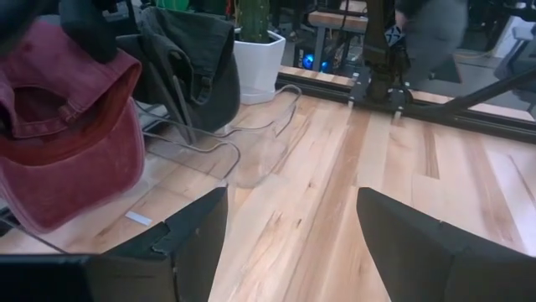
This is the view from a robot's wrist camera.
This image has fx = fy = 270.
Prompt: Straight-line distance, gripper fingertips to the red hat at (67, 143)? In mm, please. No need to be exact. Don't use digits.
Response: Three hundred twenty-six millimetres.

